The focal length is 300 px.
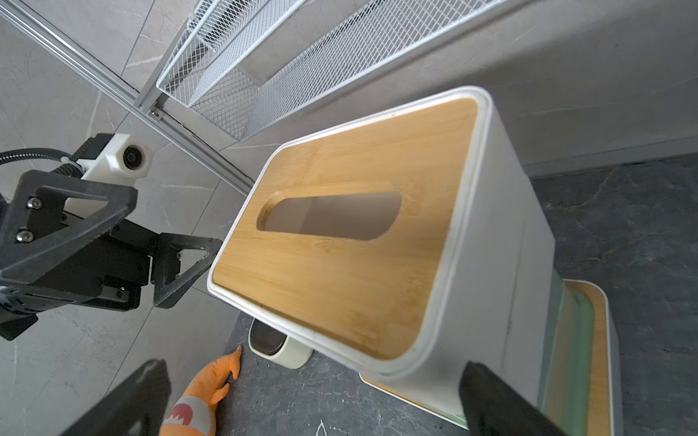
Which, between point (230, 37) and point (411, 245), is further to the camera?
point (230, 37)

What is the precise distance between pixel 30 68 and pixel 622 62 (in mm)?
905

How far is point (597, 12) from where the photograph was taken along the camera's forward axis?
0.956ft

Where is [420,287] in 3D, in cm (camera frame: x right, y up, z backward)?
(2.4, -2.2, -11.0)

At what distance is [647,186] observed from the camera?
363mm

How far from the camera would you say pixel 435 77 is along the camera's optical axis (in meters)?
0.394

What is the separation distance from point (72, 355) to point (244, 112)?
1.815 ft

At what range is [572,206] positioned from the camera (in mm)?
396

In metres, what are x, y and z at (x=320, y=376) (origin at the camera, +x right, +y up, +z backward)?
(-0.050, -0.239, -0.499)

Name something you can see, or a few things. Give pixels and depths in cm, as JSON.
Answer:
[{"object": "orange plush toy", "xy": [193, 418], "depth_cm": 54.1}]

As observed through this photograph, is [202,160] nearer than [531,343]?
No

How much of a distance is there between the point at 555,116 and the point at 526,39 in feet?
0.361

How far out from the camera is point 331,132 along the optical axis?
20.4cm

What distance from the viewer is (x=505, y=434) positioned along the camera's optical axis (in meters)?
0.082

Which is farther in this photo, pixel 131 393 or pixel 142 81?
pixel 142 81

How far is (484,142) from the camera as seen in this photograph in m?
0.124

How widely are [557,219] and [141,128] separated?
79.6 centimetres

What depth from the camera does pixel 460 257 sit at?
0.110 meters
